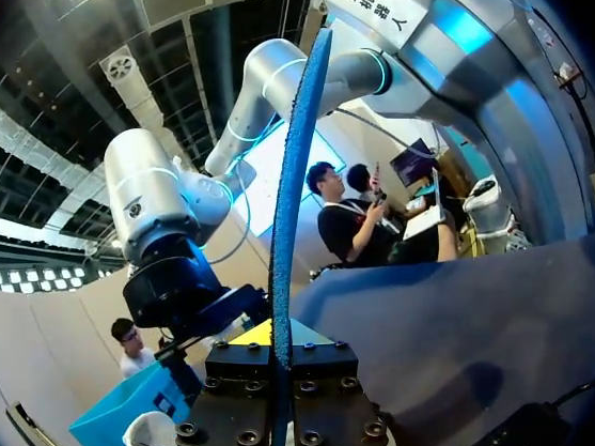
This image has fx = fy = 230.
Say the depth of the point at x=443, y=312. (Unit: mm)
approximately 254 mm
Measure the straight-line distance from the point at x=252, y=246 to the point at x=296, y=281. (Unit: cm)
approximately 57.7 cm
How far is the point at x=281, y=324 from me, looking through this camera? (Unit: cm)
approximately 8.2 cm
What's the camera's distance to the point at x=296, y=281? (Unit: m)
approximately 2.202 m
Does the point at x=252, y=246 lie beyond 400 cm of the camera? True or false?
false
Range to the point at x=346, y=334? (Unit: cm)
approximately 39.4 cm
